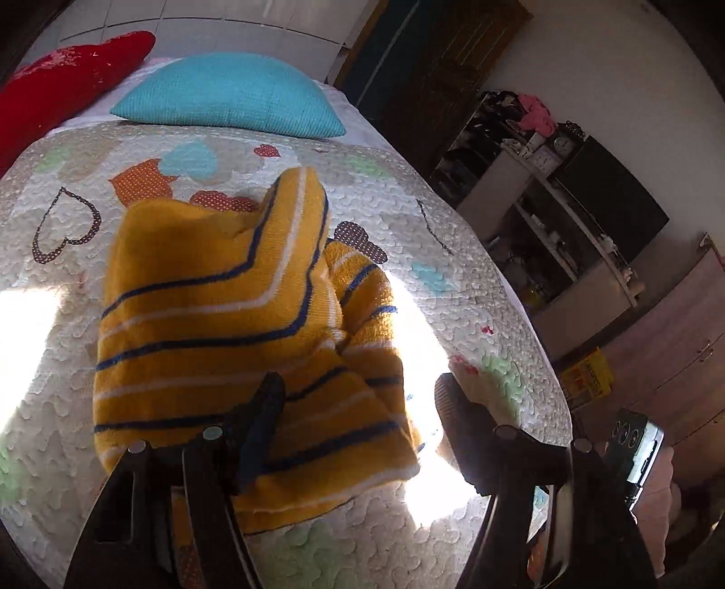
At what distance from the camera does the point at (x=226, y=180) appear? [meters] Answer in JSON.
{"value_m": 0.315}

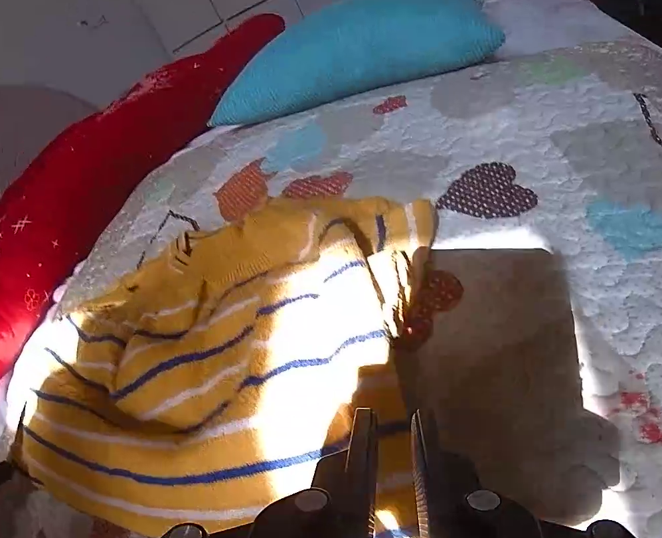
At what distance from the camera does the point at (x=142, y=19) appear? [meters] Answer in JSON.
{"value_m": 1.929}

